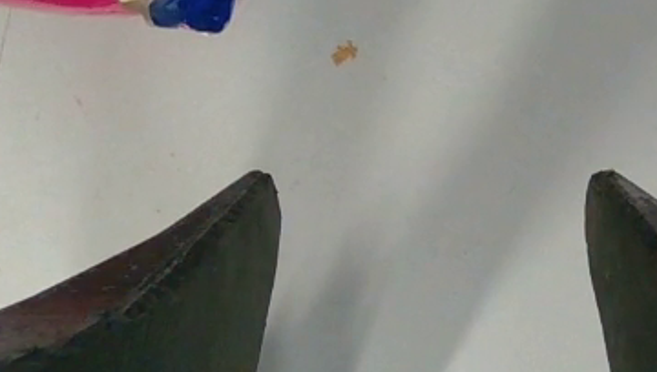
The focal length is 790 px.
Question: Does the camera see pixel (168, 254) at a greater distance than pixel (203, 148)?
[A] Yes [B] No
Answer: [B]

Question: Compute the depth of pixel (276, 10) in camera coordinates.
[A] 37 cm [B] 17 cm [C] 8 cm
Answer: [A]

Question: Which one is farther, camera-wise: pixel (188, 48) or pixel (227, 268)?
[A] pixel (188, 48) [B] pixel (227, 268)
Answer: [A]

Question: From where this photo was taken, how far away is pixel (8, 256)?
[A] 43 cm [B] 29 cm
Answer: [A]

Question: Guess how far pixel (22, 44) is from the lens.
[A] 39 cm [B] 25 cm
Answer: [A]

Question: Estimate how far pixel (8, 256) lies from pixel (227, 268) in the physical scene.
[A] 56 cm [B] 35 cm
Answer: [B]

